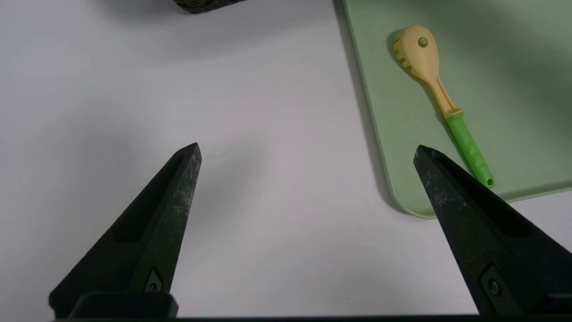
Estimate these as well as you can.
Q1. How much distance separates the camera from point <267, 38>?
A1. 11.5 in

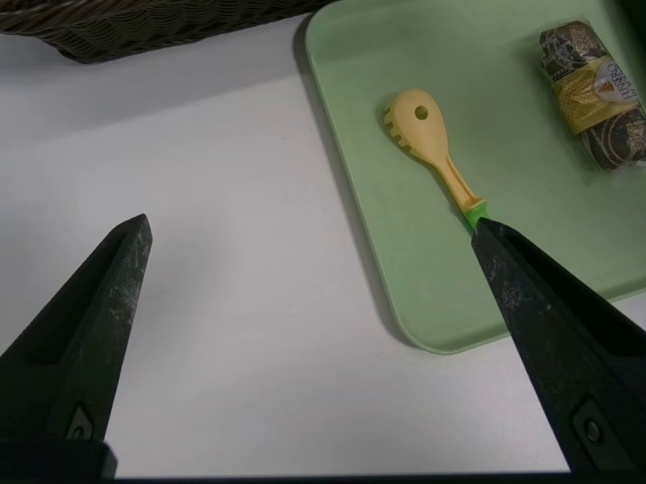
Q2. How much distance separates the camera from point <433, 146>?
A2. 12.4 in

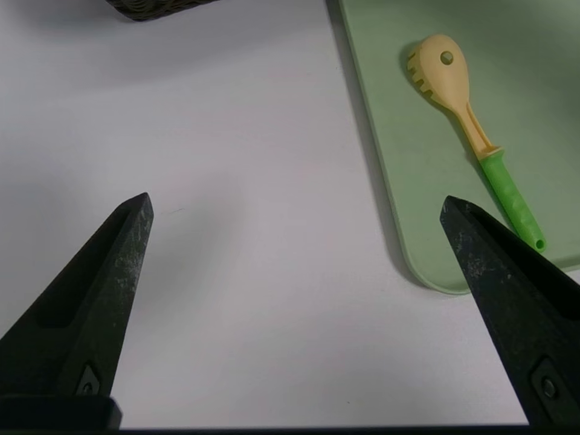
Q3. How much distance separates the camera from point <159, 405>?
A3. 9.7 in

